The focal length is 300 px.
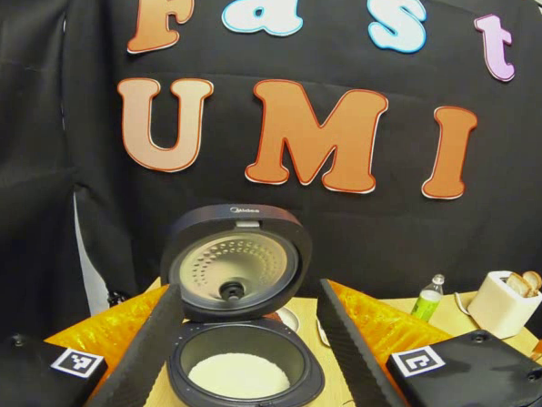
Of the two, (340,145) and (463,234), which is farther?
(463,234)

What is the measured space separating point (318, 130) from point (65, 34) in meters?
0.975

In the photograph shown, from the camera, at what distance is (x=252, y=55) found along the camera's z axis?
2.283 feet

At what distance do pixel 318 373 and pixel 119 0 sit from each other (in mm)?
1241

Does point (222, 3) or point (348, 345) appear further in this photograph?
point (222, 3)

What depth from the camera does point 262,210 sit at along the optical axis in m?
0.388

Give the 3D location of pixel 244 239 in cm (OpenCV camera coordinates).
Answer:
(-3.7, 5.7, 40.3)

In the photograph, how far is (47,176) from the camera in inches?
29.31

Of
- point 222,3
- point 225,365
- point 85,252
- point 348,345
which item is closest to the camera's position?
point 348,345

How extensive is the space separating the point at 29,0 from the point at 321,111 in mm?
1032

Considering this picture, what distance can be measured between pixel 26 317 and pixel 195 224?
2.844 ft

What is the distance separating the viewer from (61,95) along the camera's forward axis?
2.479 ft

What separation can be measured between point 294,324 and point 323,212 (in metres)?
0.359

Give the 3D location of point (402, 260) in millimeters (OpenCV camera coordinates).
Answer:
(420, 220, 854)

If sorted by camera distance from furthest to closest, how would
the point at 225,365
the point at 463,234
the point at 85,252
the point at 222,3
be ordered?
the point at 85,252, the point at 463,234, the point at 222,3, the point at 225,365

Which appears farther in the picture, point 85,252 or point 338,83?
point 85,252

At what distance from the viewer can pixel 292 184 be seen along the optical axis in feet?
2.622

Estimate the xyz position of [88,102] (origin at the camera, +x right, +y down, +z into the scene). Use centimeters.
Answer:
(-62.5, -37.4, 79.5)

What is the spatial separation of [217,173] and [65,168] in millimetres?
570

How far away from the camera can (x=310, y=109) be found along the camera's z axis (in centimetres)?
72.1

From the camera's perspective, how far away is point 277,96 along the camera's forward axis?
0.715 m

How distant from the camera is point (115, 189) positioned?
952 mm

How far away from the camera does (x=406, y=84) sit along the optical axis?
0.690 metres
